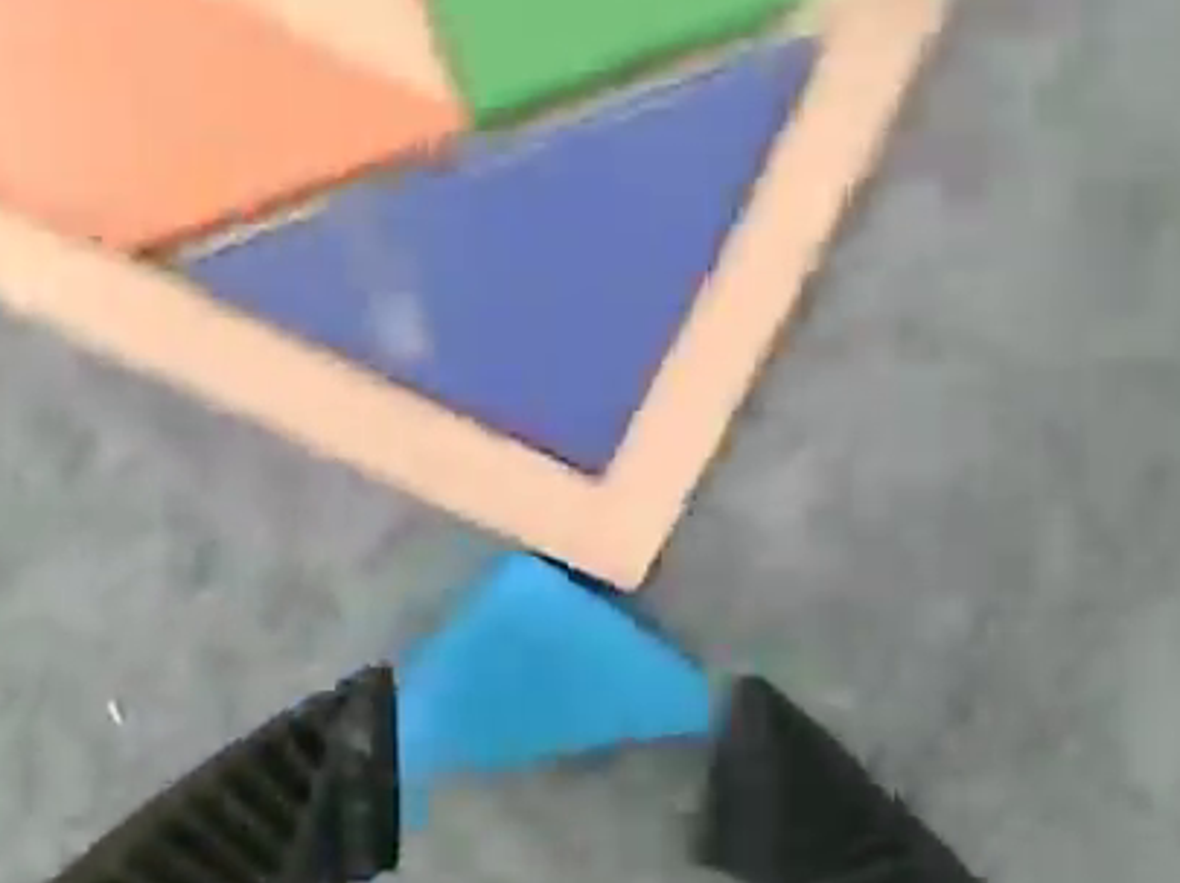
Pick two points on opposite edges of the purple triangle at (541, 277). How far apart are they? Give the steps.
Real span ~ 3.6 cm
Endpoints: (489, 137), (610, 462)
Span in pixels = sqrt((610 - 489)**2 + (462 - 137)**2) = 347 px
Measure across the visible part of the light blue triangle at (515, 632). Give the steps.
Real span ~ 2.3 cm
Endpoints: (493, 561), (556, 756)
Span in pixels = sqrt((556 - 493)**2 + (756 - 561)**2) = 205 px
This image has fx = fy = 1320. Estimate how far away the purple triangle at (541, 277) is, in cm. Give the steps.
Depth = focal length * real span / span in pixels = 1320 * 3.6 / 347 = 13.7 cm
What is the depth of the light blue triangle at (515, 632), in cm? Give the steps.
Depth = focal length * real span / span in pixels = 1320 * 2.3 / 205 = 14.8 cm
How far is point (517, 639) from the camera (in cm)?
14.6
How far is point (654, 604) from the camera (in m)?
0.156
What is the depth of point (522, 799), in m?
0.160
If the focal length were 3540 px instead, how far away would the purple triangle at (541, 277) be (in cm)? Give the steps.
Depth = focal length * real span / span in pixels = 3540 * 3.6 / 347 = 36.7 cm
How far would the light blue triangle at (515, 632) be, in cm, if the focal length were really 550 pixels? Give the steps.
Depth = focal length * real span / span in pixels = 550 * 2.3 / 205 = 6.2 cm
